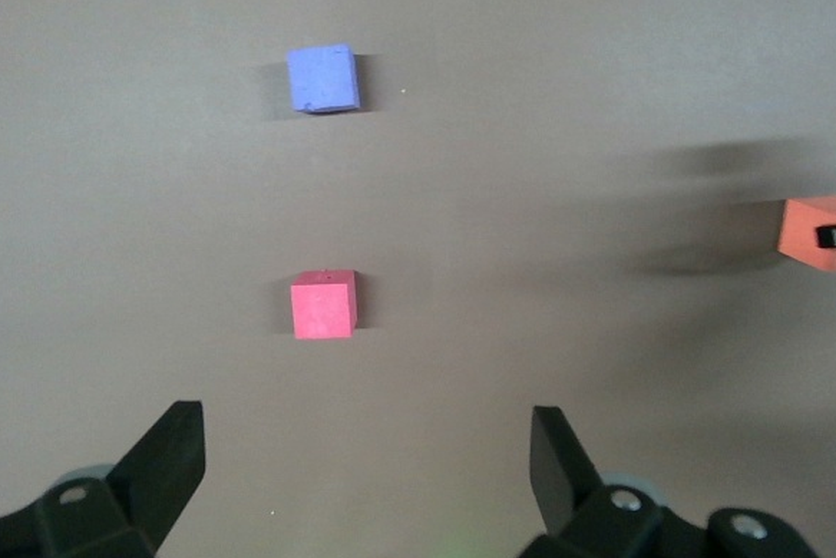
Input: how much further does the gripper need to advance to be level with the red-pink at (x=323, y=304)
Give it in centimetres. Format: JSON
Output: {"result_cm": 41.6}
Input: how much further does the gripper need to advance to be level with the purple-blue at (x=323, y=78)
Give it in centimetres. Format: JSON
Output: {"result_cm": 40.1}
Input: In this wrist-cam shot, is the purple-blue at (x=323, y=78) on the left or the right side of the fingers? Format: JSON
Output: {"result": "left"}
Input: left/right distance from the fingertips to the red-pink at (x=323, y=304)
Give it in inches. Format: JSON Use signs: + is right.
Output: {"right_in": -2.9}
